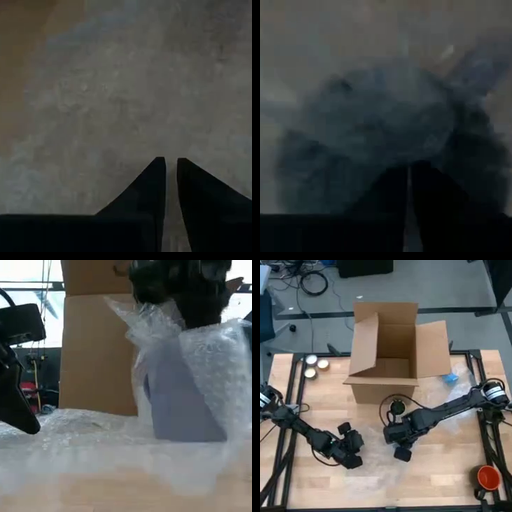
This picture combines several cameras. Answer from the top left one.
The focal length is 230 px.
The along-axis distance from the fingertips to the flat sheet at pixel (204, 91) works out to 3 cm.
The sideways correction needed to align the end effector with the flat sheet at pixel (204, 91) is 2 cm to the right.
